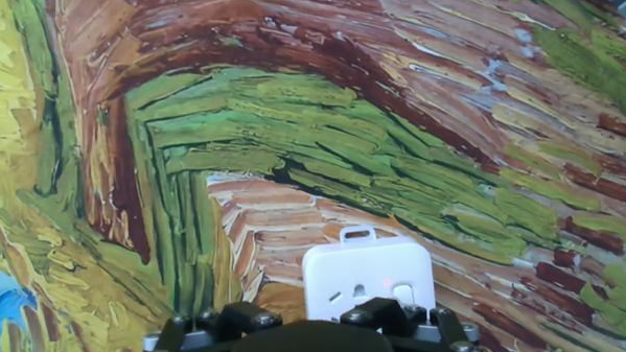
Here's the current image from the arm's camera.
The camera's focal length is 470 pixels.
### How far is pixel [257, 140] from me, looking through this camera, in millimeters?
It's roughly 282 mm from the lens.

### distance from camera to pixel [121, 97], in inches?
Somewhere near 10.8 in.

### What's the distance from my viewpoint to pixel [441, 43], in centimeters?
It's about 28.9 cm away.

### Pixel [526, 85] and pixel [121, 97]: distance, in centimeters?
They're about 24.5 cm apart.

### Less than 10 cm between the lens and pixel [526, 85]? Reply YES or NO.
NO.

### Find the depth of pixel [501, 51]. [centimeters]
About 29.3 cm from the camera.

